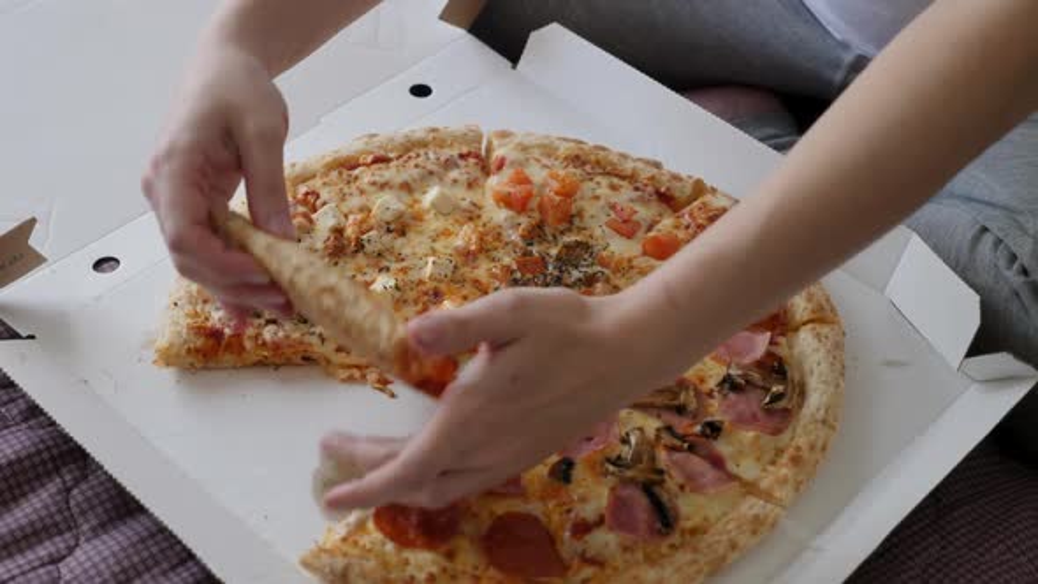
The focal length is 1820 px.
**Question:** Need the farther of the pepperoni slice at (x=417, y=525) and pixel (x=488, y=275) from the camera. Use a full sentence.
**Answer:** Of the pepperoni slice at (x=417, y=525) and pixel (x=488, y=275), the one farther from the camera is pixel (x=488, y=275).

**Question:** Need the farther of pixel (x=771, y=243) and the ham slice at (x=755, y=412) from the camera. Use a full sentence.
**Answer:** Of pixel (x=771, y=243) and the ham slice at (x=755, y=412), the one farther from the camera is the ham slice at (x=755, y=412).

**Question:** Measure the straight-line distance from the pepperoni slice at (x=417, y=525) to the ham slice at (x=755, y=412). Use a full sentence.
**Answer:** The vector from the pepperoni slice at (x=417, y=525) to the ham slice at (x=755, y=412) has a length of 7 inches.

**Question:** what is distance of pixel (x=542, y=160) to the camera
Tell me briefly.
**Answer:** The scene depth at pixel (x=542, y=160) is 41 inches.

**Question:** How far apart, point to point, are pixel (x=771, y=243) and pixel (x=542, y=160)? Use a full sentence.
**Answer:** Taking depth into account, pixel (x=771, y=243) and pixel (x=542, y=160) are 12 inches apart.

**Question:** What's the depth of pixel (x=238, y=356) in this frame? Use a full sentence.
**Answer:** In this image, the depth of pixel (x=238, y=356) is roughly 37 inches.

